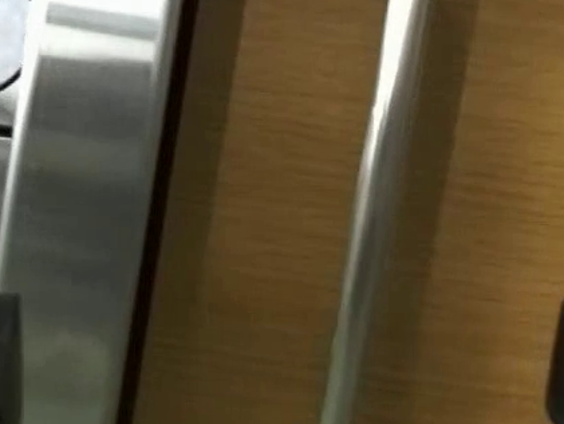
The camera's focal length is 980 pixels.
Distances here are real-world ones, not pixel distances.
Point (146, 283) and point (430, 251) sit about 77 millimetres from each other.
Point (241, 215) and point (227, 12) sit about 54 millimetres from each other.
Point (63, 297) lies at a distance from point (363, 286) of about 74 millimetres.
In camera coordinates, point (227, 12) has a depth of 265 millimetres.
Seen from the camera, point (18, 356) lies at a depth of 137 millimetres.
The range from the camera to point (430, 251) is 278 millimetres.
